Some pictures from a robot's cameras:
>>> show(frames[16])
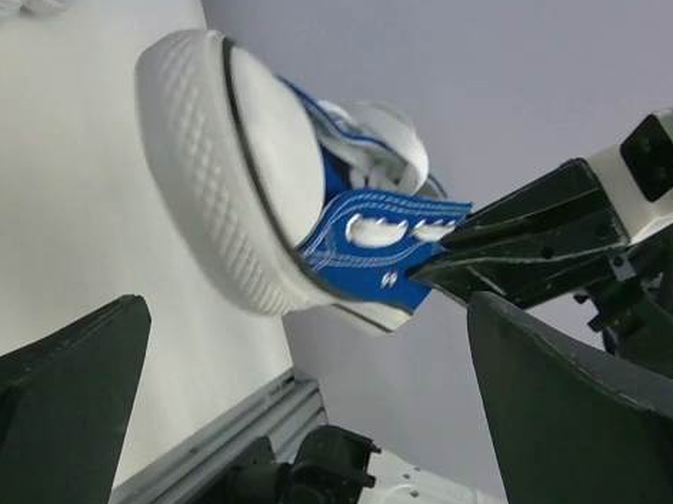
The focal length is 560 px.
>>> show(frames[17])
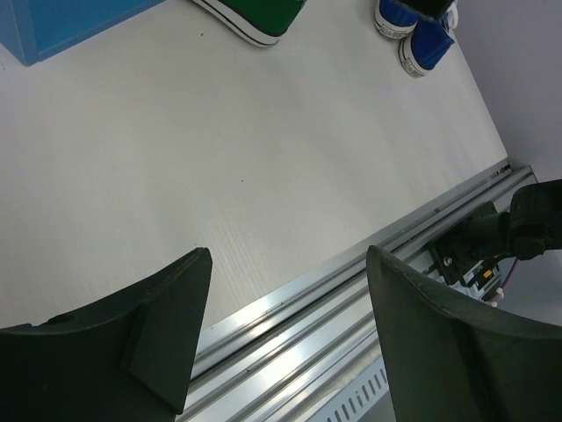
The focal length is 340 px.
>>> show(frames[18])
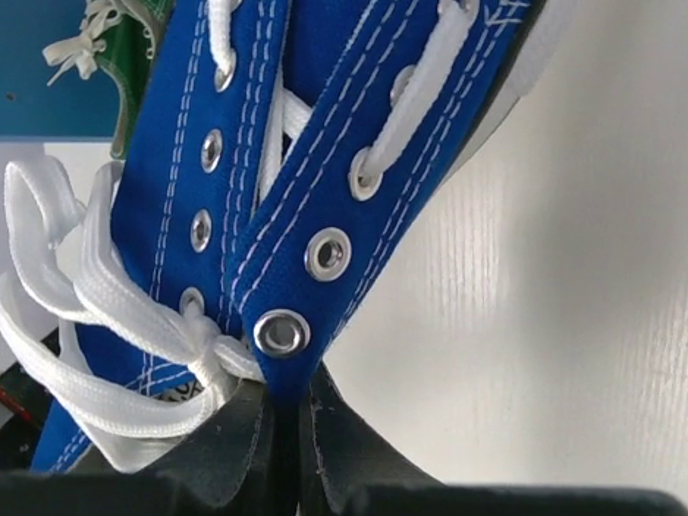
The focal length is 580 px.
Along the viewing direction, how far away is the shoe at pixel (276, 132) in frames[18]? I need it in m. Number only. 0.113
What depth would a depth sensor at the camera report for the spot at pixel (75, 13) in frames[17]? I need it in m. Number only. 0.310
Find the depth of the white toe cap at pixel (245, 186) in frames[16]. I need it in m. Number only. 0.157
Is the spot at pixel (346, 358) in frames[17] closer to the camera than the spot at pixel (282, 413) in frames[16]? Yes.
